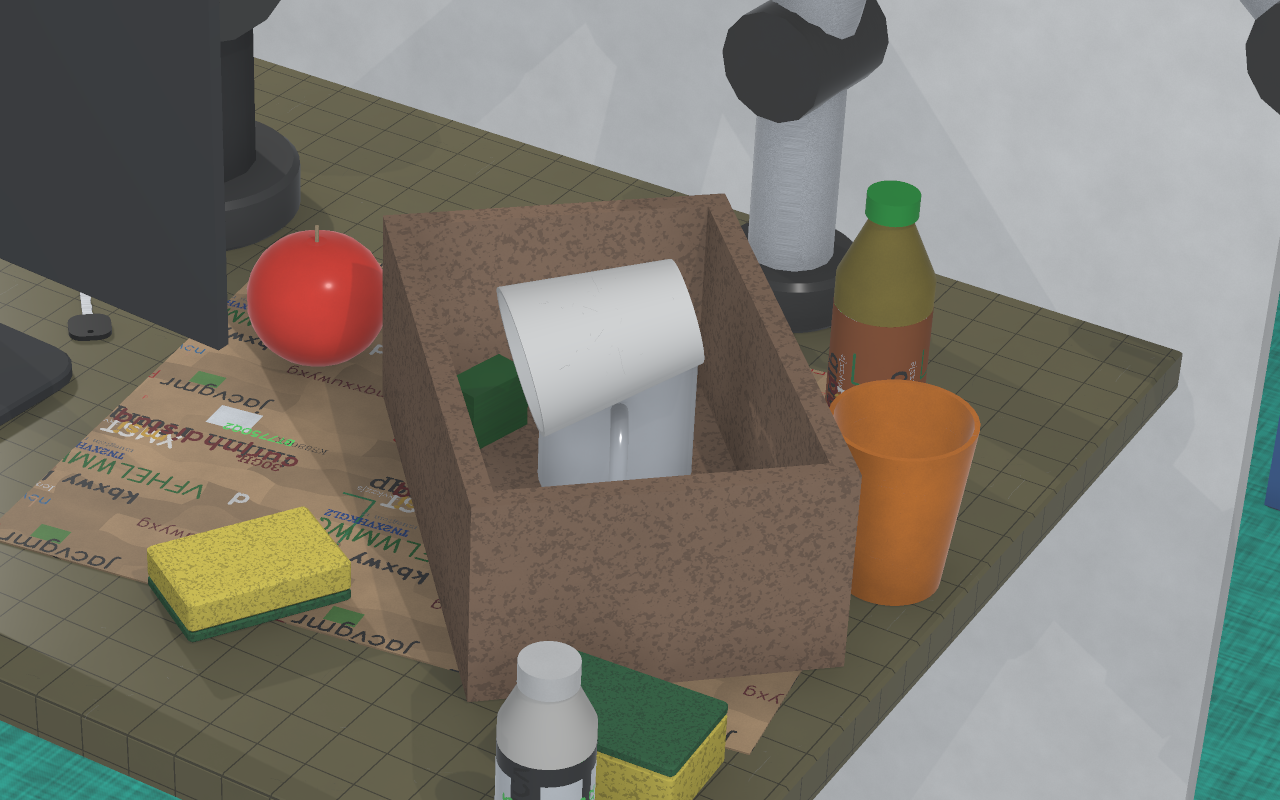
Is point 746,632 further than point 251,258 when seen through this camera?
No

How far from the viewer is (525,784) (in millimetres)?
1537

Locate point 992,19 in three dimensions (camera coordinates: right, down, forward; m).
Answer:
(0.229, -0.247, 2.128)

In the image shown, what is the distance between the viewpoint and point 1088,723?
7.701 feet

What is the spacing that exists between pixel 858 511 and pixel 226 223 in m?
0.56

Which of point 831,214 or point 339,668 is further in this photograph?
point 831,214

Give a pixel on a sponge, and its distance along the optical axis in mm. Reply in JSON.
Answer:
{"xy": [248, 573], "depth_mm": 1725}

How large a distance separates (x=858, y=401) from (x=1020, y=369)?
246 mm

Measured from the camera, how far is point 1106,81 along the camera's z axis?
6.904 ft

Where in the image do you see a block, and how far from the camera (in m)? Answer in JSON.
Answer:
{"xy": [494, 399], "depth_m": 1.868}

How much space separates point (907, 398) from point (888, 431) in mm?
22

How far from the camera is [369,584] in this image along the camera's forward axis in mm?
1765

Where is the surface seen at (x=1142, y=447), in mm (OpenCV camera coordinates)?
(339, 32, 2217)

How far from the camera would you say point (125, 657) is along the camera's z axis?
1702 millimetres

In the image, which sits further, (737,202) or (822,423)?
(737,202)

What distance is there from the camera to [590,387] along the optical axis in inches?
67.69

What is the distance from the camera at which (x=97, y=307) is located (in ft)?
6.56

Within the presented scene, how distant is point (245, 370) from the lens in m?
1.94

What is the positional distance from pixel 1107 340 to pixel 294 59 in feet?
2.40
